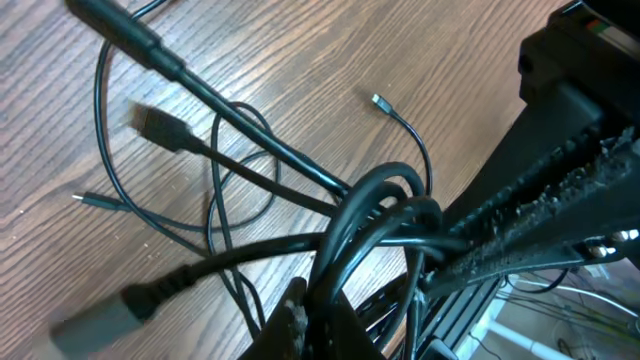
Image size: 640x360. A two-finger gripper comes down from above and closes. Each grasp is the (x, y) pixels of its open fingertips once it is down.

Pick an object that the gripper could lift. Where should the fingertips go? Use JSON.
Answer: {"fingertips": [[380, 123], [391, 97]]}

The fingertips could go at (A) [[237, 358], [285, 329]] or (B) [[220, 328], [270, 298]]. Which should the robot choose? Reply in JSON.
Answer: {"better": "B", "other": "misses"}

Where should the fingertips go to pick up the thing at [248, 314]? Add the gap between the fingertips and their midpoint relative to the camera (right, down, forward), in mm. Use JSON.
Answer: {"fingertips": [[233, 322], [262, 307]], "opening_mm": 29, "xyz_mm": [-68, 125, 302]}

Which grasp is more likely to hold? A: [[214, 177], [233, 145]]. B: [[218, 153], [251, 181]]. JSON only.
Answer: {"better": "A", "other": "too_narrow"}

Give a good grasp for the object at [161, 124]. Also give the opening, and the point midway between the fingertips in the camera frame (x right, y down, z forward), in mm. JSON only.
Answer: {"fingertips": [[222, 181], [238, 148]], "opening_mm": 32, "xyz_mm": [-82, -14, 293]}

